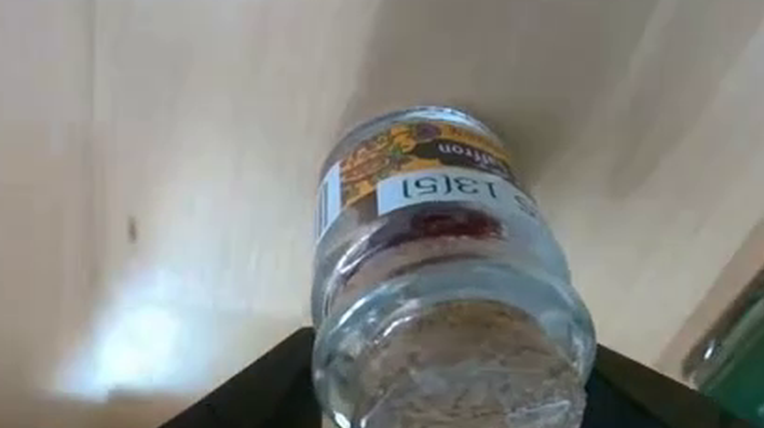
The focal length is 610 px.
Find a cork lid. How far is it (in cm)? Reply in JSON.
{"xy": [470, 404], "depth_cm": 7.7}
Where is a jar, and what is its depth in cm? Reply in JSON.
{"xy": [450, 315], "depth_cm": 7.7}
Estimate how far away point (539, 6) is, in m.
0.103
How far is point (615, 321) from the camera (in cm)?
14.8
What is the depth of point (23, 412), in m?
0.155
